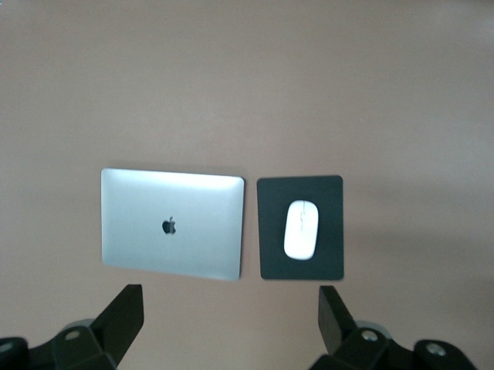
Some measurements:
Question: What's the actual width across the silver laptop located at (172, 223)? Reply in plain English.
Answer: Somewhere near 8.4 inches.

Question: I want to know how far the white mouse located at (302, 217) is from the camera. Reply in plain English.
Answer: Close to 22.3 inches.

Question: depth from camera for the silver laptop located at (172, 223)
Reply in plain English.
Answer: 24.2 inches from the camera.

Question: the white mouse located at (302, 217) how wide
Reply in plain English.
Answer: Around 2.3 inches across.

